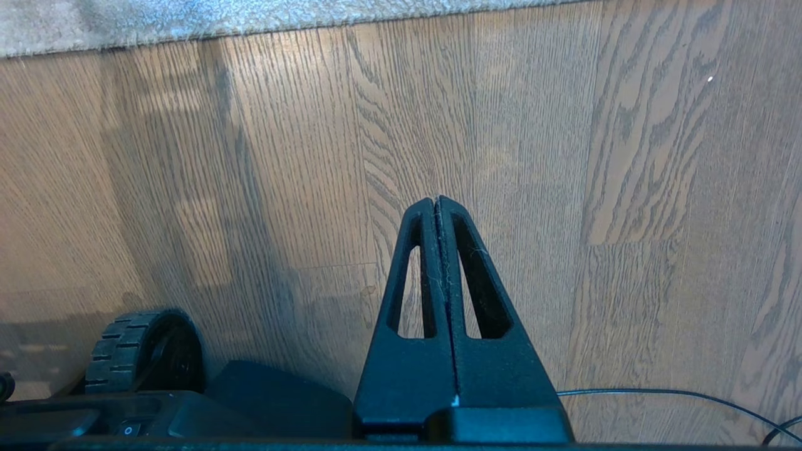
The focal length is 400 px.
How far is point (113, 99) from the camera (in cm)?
42.4
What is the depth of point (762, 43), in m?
0.399
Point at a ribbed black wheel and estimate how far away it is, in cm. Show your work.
Pixel: (148, 337)
Endpoints: (92, 352), (200, 350)
Apparent size = √((200 − 92)² + (352 − 350)²) = 108 px
Physical size ≈ 12.3 cm
Depth = focal length × physical size / apparent size = 400 × 12.3 / 108 = 45.6 cm
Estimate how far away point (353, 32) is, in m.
0.397
